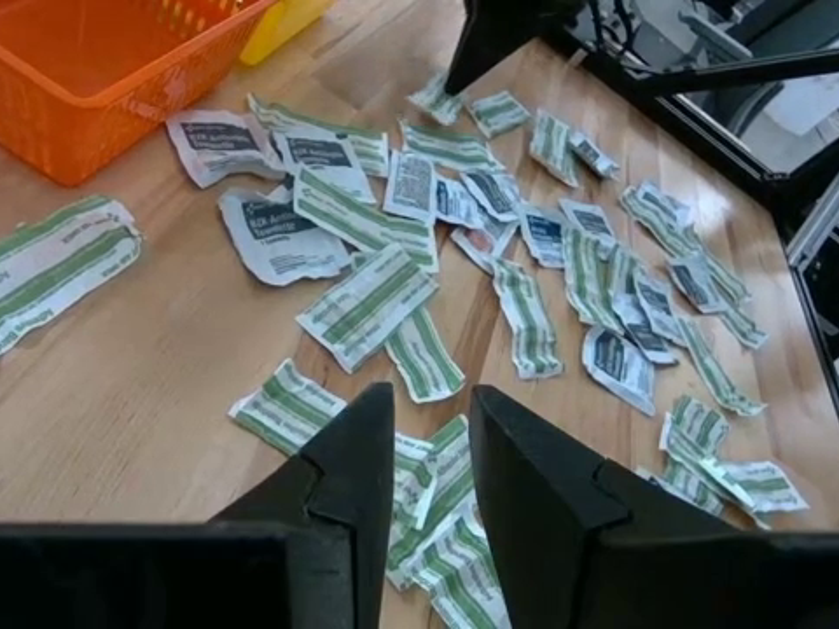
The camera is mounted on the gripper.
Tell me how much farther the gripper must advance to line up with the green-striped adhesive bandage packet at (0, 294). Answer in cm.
The green-striped adhesive bandage packet at (0, 294): 9.1 cm.
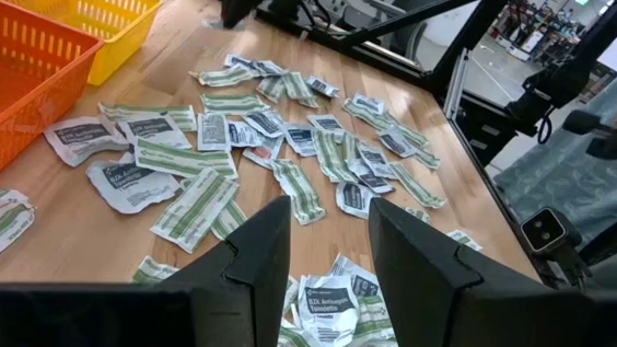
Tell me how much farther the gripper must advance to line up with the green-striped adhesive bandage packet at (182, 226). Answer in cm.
The green-striped adhesive bandage packet at (182, 226): 13.6 cm.
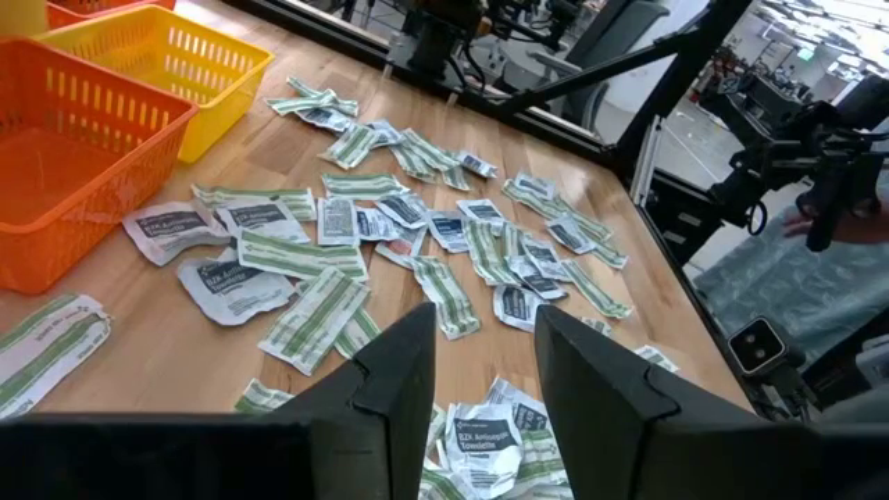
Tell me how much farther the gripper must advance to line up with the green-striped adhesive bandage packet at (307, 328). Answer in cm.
The green-striped adhesive bandage packet at (307, 328): 14.7 cm.
